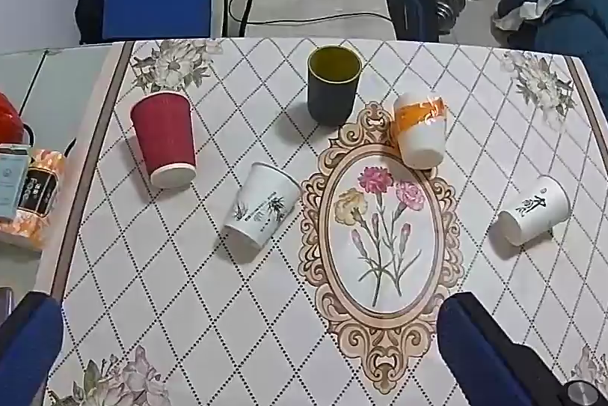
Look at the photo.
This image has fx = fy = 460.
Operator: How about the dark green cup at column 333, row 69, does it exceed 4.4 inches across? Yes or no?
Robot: No
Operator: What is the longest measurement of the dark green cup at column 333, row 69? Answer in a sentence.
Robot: I make the dark green cup at column 333, row 69 about 4.6 inches.
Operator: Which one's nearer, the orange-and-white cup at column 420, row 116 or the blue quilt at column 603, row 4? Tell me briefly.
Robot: The orange-and-white cup, it seems.
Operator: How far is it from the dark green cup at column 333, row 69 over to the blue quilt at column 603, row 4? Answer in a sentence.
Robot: I get 59.6 inches.
